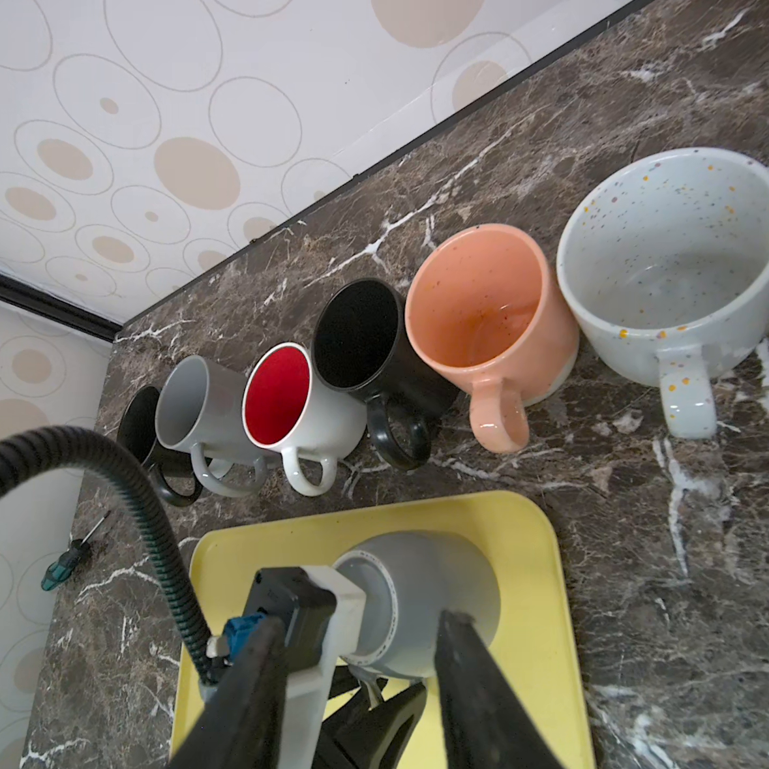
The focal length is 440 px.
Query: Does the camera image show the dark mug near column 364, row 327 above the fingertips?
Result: Yes.
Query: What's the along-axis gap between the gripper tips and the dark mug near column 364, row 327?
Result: 10.8 inches.
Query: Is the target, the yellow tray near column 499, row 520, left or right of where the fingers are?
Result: Right.
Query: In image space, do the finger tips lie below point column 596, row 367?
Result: Yes.
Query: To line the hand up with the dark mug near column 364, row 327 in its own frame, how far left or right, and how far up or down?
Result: 0.3 inches right and 1.3 inches down.
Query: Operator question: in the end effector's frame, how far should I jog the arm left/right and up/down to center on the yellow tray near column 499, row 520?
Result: 3.8 inches right and 4.8 inches down.
